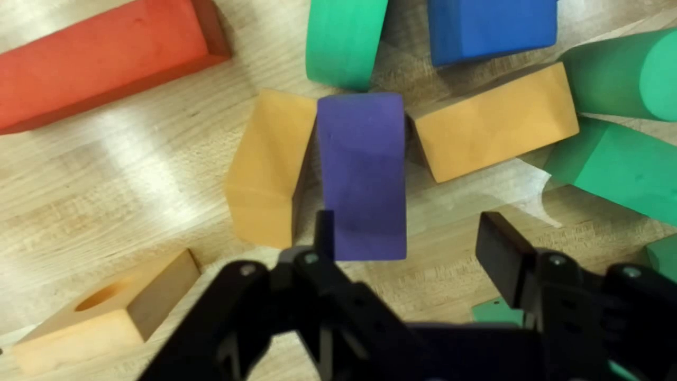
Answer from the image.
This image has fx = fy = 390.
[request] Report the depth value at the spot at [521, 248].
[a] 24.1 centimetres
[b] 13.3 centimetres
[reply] b
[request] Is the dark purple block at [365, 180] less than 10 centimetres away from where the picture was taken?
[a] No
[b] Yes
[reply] a
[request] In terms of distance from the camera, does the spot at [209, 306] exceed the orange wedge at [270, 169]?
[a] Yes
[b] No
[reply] b
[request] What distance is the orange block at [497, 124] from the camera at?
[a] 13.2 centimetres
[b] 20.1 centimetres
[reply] b
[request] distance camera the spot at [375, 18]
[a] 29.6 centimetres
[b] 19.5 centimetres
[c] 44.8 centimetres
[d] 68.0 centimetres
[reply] b
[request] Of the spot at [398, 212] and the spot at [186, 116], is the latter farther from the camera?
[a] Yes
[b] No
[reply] a
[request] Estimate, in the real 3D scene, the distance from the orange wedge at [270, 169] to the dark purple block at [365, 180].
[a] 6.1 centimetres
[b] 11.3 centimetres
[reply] a
